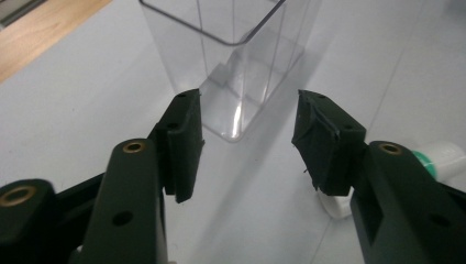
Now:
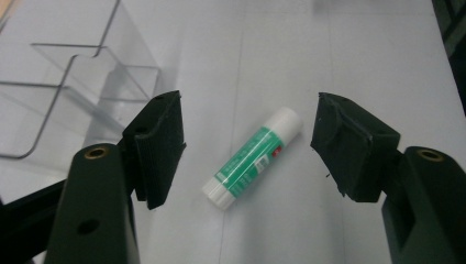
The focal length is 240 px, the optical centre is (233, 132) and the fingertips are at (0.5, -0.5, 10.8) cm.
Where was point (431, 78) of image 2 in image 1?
out of view
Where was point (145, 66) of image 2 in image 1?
[291, 40]
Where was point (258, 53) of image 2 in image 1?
[416, 77]
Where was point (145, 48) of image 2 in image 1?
[300, 23]
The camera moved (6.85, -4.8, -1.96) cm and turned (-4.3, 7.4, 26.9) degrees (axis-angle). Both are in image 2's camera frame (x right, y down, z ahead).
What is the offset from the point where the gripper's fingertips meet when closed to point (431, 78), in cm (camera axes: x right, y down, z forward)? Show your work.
Match in image 1: out of view, so can't triangulate
Depth ≈ 22.0 cm
Right of the camera ≈ 18.4 cm
Down from the camera ≈ -5.0 cm
From the fingertips = (right, down, depth) - fingertips = (18.4, -5.0, 22.0) - (0.5, -0.5, 10.8) = (17.9, -4.5, 11.2) cm
Would the fingertips close on that exact spot? no
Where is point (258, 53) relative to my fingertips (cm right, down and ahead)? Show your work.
Match in image 1: (416, 77)
Lens distortion: small
Without the rotation = (416, 77) rotated by (4.3, -7.4, -26.9) degrees = (332, -4)
Parallax in x = 332 - 258 = 74 px
Pixels from centre = 332 - 233 = 99 px
Depth = (focal length · move right - pixels from centre · move ahead) / parallax = (240 · 6.85 - 99 · (-1.96)) / 74 = (1644 - (-194.04)) / 74 = 1838.04 / 74 = 24.8 cm
Right of the camera = (x - centre x) · depth / focal length = (258 - 233) · 24.8 / 240 = 2.6 cm
Down from the camera = (y - centre y) · depth / focal length = (53 - 132) · 24.8 / 240 = -8.2 cm
From the fingertips = (right, down, depth) - fingertips = (2.6, -8.2, 24.8) - (0.5, -0.5, 10.8) = (2.1, -7.7, 14.0) cm
Would the fingertips close on that exact spot? no
